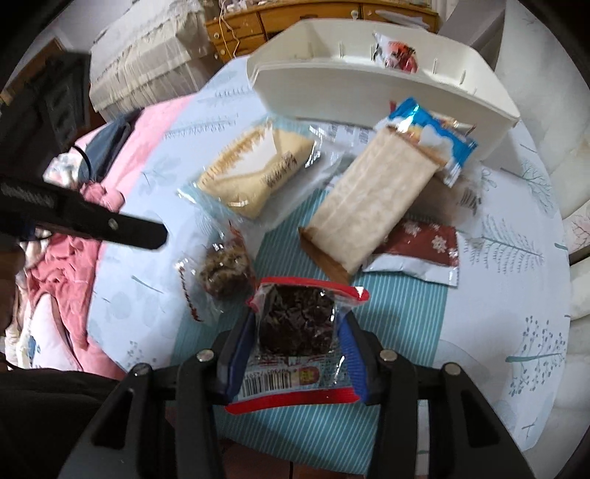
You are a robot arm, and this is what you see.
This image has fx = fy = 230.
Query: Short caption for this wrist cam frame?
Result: Gripper reaching for packaged snacks on a table
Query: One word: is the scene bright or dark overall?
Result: Bright
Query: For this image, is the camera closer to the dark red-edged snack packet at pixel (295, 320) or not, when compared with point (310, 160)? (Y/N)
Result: Y.
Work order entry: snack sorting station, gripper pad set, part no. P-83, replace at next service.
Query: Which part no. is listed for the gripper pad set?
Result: P-83
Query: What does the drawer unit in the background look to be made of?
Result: Wood
